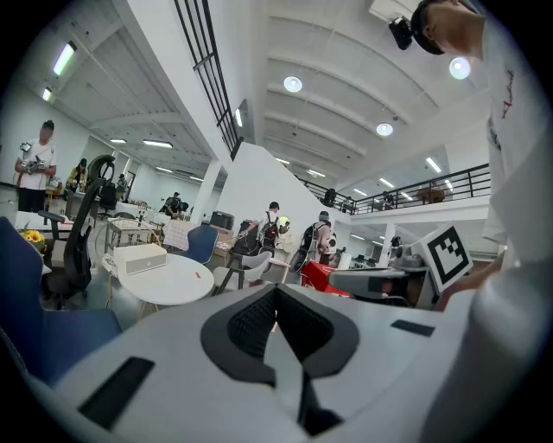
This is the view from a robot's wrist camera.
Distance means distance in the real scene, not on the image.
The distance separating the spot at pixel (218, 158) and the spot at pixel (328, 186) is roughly 6.48 m.
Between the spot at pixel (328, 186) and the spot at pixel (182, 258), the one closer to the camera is the spot at pixel (182, 258).
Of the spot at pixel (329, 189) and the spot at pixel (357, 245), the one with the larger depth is the spot at pixel (357, 245).
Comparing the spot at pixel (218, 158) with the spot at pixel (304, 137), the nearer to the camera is the spot at pixel (218, 158).
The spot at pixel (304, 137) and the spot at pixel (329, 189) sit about 2.86 m from each other.
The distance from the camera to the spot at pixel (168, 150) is 3.44 m.
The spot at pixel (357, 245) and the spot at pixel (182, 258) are 8.35 m apart.
